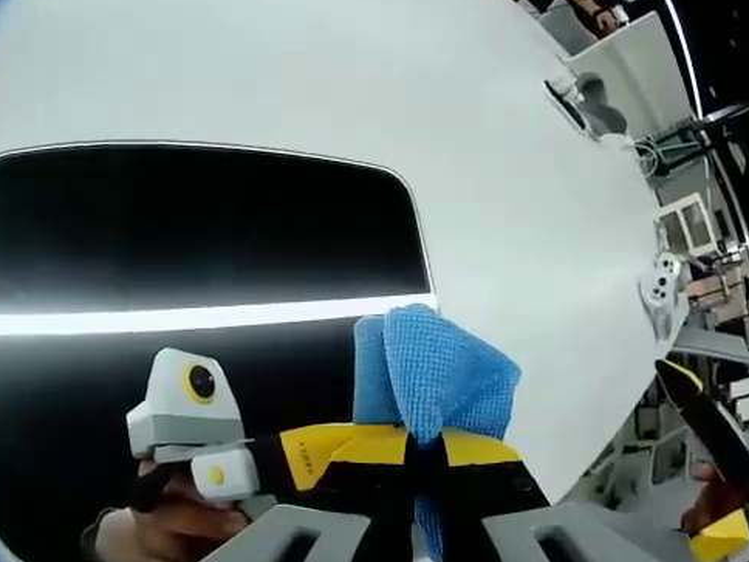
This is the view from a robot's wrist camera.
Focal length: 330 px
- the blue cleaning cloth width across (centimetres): 4.7
